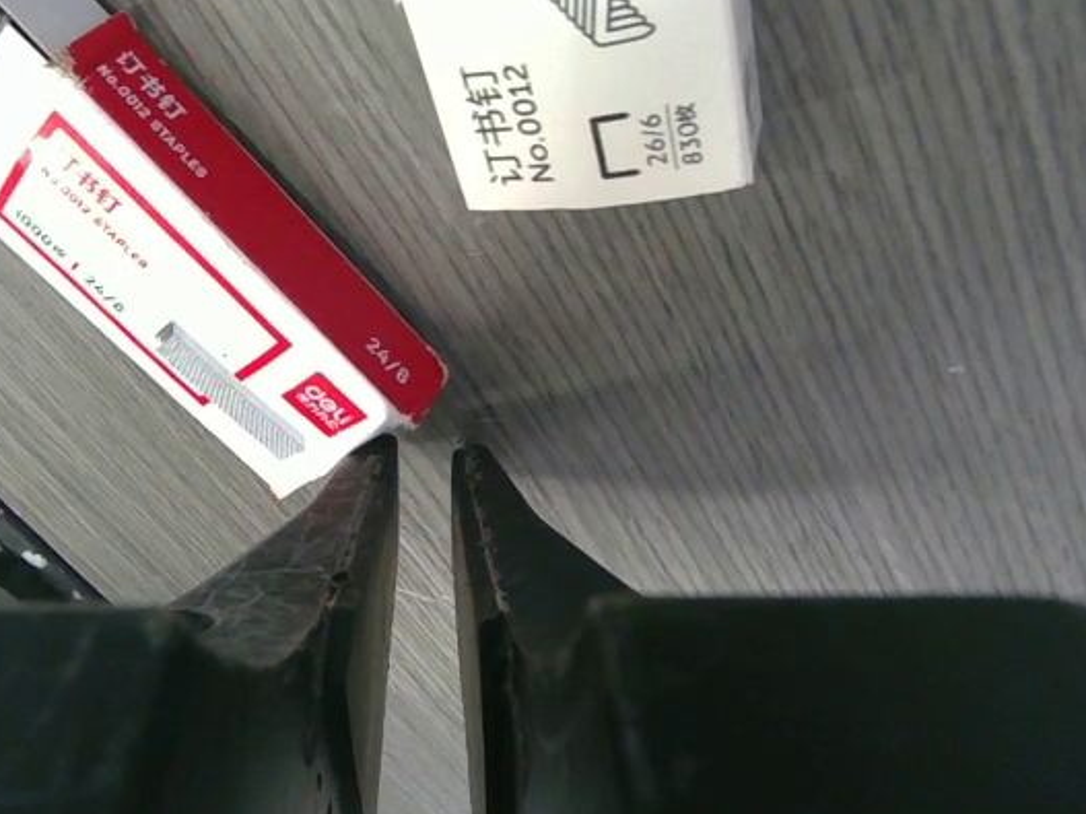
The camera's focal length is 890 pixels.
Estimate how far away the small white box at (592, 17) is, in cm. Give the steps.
Physical span: about 3.1 cm
Endpoints: (412, 33), (749, 4)
Span in pixels = sqrt((749 - 412)^2 + (33 - 4)^2) = 338 px
Distance from the camera = focal length * physical span / span in pixels = 890 * 3.1 / 338 = 8.2 cm
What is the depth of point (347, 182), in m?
0.123
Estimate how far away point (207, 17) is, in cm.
11.4
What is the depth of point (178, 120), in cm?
11.6
